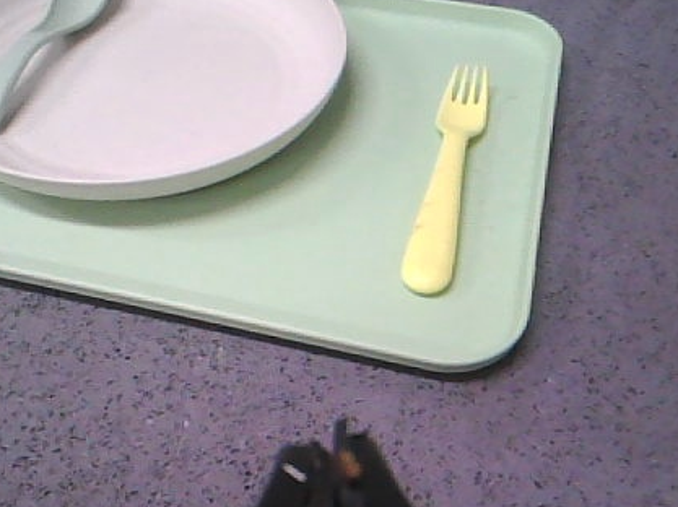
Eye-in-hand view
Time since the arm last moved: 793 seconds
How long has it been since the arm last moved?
793 seconds
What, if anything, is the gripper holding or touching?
The gripper isn't visibly holding or touching anything.
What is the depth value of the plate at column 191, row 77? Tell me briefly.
Roughly 44.6 cm.
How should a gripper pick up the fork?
Grasp it gently across the middle of its handle, keeping clear of the tines.
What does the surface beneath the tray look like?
Purple with dark speckles
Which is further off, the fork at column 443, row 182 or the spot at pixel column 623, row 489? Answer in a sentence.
That would be the fork at column 443, row 182.
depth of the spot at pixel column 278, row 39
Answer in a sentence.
I'd estimate 47.1 cm.
